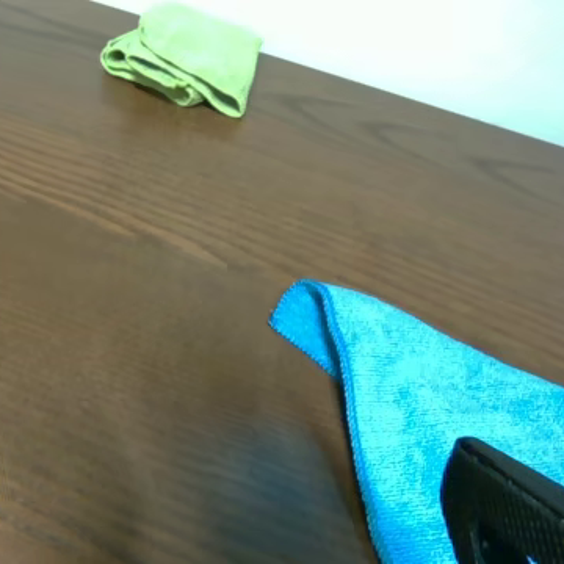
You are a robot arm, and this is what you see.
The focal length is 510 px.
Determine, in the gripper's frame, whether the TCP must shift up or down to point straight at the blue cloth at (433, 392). It's down in the gripper's frame.
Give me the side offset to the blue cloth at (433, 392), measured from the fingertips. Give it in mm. About 119 mm to the right, I think.
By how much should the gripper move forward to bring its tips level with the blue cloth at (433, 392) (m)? That'd be 0.142 m.
